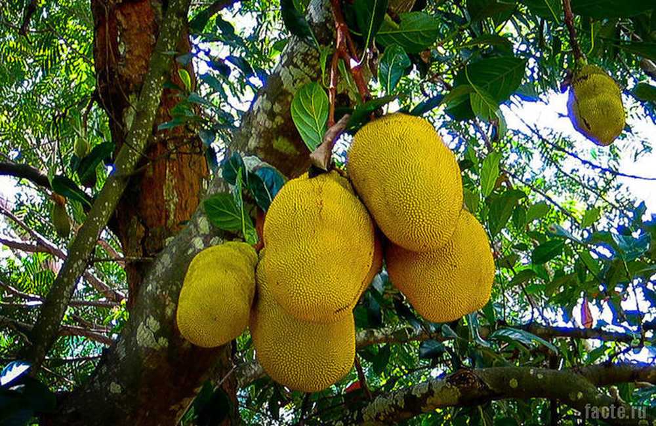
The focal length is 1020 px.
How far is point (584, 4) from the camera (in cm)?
235.3
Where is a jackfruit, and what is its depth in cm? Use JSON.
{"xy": [318, 248], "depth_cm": 207.1}
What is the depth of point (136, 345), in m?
2.798
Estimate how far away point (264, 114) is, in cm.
286.3
